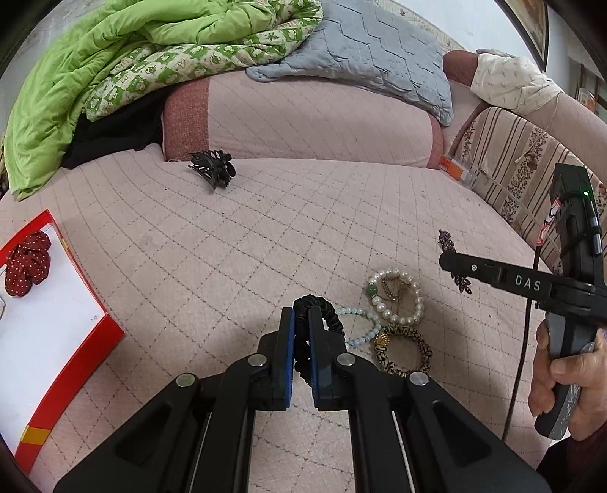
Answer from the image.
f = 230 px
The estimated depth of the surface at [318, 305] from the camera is 0.132 m.
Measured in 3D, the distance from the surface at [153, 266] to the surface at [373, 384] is 0.219 m.
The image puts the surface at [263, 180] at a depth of 0.355 m.
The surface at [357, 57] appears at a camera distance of 0.390 m.
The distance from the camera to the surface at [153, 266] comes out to 0.199 m.
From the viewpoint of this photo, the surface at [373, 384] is 0.064 m away.
